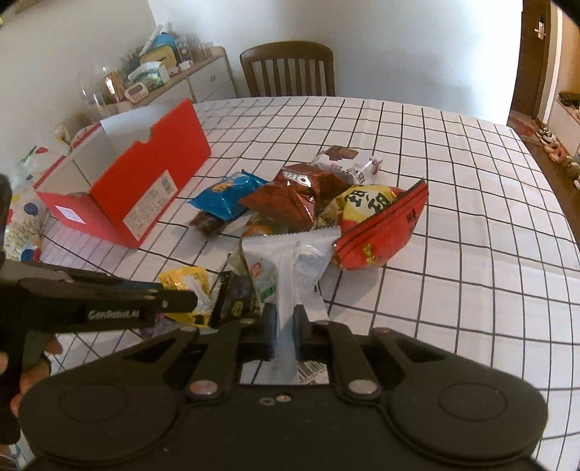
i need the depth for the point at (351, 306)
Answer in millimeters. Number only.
217
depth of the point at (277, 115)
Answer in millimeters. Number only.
452
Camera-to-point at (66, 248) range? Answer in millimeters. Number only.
347
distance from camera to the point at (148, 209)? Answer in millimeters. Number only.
311
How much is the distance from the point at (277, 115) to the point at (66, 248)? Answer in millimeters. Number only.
445
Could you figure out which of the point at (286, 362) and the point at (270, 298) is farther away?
point at (270, 298)
